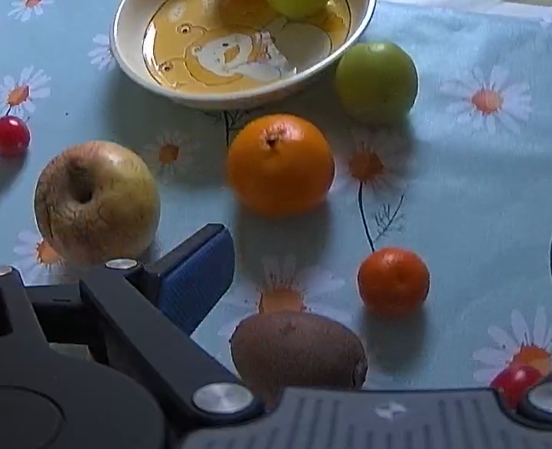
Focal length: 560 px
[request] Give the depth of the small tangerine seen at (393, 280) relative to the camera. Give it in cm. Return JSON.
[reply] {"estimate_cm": 27.9}
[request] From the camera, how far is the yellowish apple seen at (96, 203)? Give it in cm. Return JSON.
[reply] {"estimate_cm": 29.5}
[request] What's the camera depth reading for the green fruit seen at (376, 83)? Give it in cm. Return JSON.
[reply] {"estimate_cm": 32.9}
